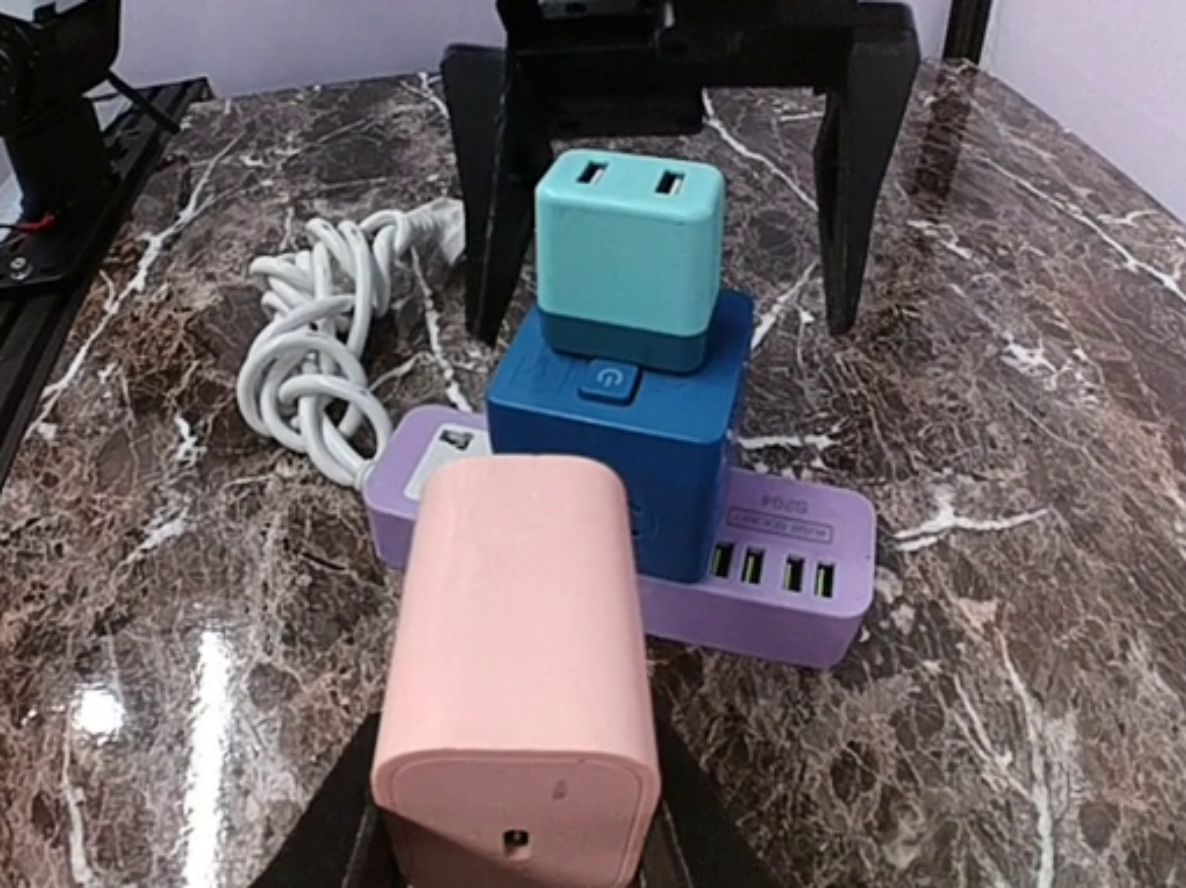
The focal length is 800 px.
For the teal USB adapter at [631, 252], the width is 40 mm.
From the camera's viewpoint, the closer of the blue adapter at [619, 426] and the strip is the blue adapter.
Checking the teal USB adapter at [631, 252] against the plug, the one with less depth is the plug.
